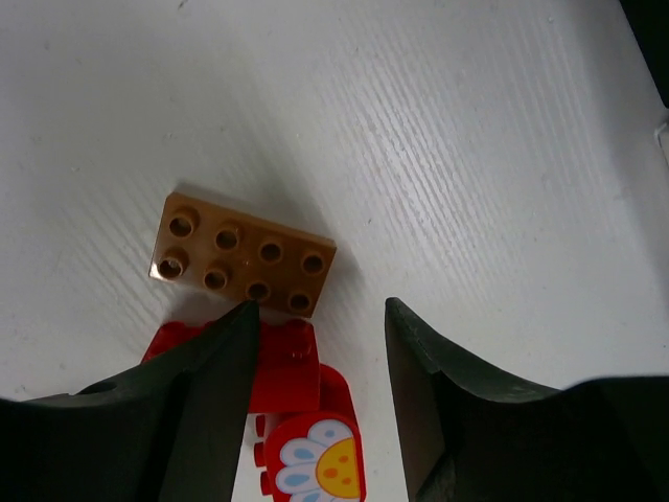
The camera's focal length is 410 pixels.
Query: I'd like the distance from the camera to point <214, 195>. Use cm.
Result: 15.1 cm.
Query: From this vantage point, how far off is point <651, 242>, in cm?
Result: 18.3 cm.
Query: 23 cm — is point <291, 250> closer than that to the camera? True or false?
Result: True.
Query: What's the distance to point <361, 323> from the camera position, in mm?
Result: 178 mm.
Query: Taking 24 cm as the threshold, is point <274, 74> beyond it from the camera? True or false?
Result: False.
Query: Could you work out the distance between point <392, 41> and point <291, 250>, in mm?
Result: 81 mm.
